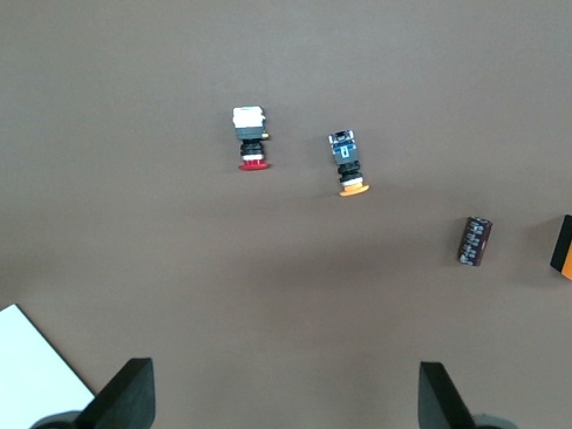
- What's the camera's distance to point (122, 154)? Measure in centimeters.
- ~61.3 centimeters.
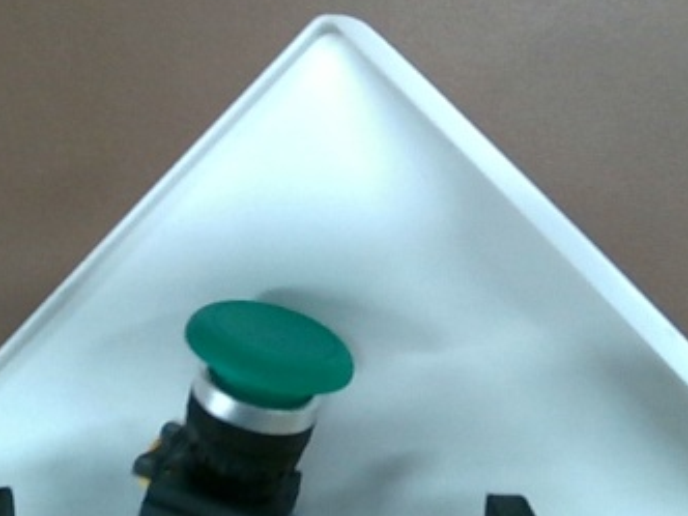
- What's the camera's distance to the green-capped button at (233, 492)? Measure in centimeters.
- ~19.7 centimeters.
